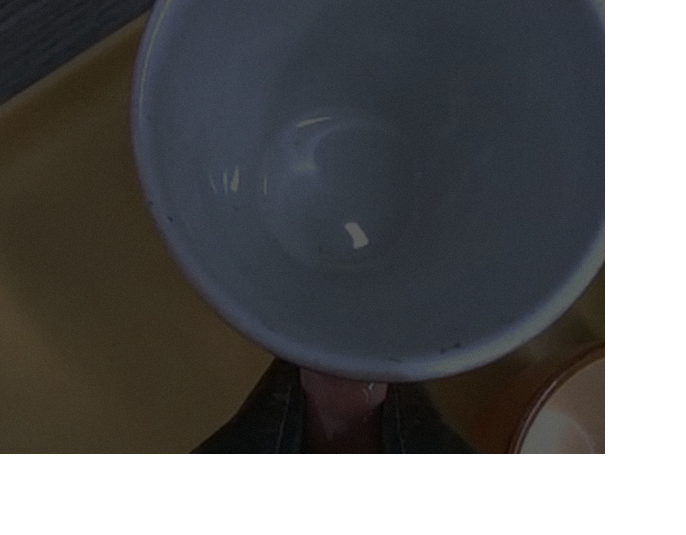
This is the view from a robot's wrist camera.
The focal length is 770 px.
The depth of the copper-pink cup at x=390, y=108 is 5.4 inches.
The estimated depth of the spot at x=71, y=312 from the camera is 6.9 inches.
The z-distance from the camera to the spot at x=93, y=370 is 6.9 inches.
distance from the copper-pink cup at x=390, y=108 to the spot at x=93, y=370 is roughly 3.6 inches
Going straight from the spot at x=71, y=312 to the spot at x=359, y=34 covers 3.7 inches.
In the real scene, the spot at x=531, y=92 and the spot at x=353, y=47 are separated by 1.2 inches, point to point.
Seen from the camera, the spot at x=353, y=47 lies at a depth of 5.0 inches.
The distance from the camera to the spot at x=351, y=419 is 4.5 inches.
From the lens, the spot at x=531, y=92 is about 4.4 inches away.
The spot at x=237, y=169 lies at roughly 5.0 inches from the camera.
